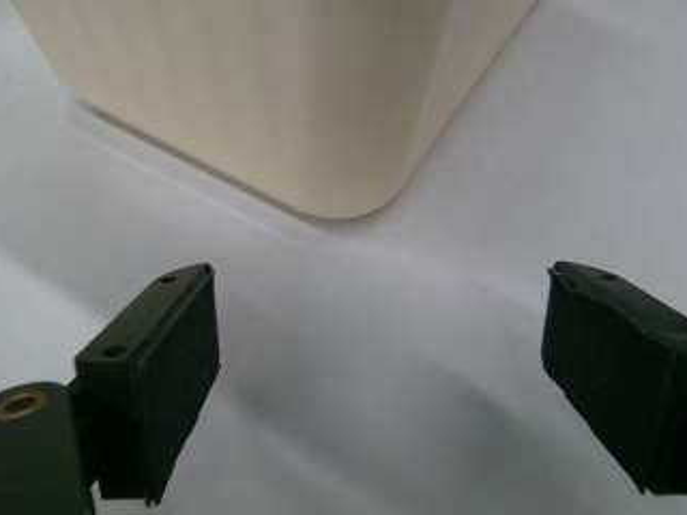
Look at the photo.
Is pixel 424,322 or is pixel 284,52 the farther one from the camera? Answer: Pixel 424,322.
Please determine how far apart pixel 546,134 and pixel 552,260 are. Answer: About 0.062 m.
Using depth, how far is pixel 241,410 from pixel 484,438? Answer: About 0.059 m.
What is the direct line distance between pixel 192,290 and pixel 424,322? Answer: About 0.071 m.
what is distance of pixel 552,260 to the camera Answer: About 0.147 m.
